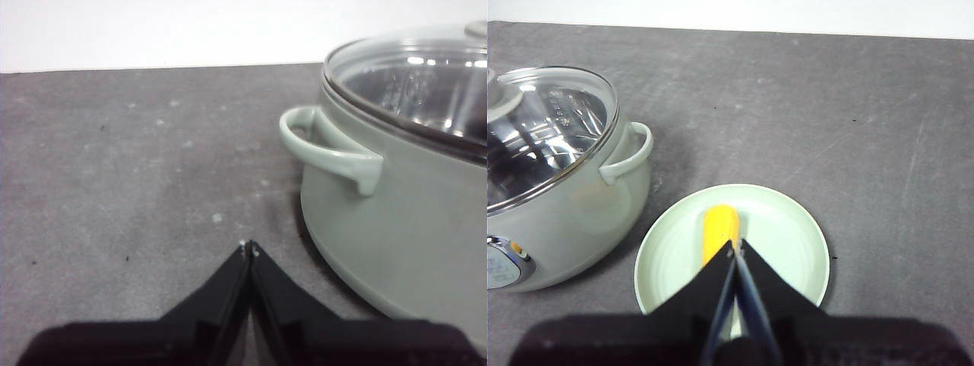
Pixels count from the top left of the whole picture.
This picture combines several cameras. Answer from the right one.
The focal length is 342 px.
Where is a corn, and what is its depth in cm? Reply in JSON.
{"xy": [719, 232], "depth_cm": 36.1}
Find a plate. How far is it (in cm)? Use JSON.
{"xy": [792, 228], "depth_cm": 39.0}
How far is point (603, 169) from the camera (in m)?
0.320
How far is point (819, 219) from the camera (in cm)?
41.0
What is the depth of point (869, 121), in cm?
52.1
